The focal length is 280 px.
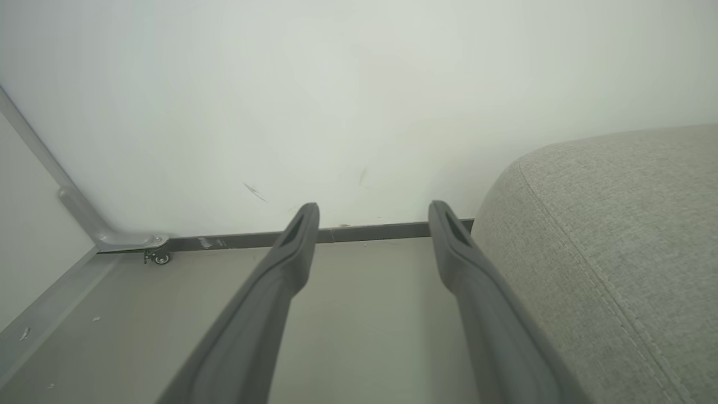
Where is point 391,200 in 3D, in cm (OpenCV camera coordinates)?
(6.5, -5.3, 64.7)

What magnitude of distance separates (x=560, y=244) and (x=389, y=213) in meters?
0.472

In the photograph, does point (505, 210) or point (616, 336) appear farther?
point (505, 210)

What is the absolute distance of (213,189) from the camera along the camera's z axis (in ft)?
2.197

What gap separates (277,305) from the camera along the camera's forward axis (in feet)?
0.256

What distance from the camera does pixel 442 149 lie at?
22.07 inches

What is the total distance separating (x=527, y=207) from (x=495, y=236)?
51 mm

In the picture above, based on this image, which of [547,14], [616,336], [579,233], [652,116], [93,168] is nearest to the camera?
[616,336]

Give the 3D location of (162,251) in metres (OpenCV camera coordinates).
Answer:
(-0.553, 0.078, 0.757)

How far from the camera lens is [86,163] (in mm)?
651

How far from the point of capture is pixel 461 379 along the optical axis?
45.0 cm

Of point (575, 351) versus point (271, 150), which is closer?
point (575, 351)

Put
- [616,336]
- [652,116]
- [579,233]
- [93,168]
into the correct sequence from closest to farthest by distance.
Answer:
[616,336] < [579,233] < [652,116] < [93,168]

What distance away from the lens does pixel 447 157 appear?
0.571 metres

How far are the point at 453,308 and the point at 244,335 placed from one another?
1.801 ft

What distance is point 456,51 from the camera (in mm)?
452

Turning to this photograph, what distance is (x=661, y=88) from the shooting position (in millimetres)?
449

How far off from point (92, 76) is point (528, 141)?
863 mm

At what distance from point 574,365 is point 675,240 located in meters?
0.097

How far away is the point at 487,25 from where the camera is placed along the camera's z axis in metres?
0.425

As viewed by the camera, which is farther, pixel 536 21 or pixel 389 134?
pixel 389 134

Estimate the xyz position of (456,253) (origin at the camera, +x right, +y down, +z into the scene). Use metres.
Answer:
(0.029, 0.010, 0.088)

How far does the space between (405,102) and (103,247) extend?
2.837ft
